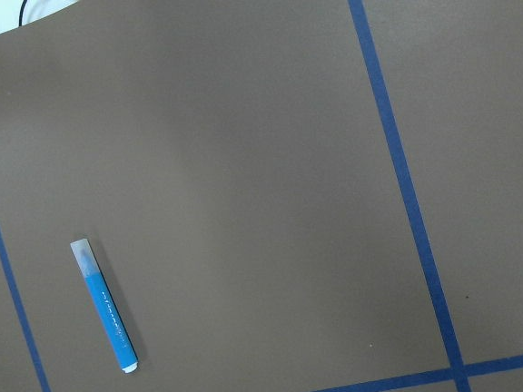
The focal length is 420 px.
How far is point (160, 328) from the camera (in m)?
0.393
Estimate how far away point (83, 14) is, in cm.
38.4
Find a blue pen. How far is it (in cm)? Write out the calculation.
Position in the image: (126, 358)
Edge pixels: (78, 241), (132, 371)
Size in pixels = √((132 − 78)² + (371 − 241)²) = 141 px
Actual size ≈ 13.3 cm
Distance = focal length × actual size ÷ size in pixels = 420 × 13.3 ÷ 141 = 39.6 cm
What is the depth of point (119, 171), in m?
0.390
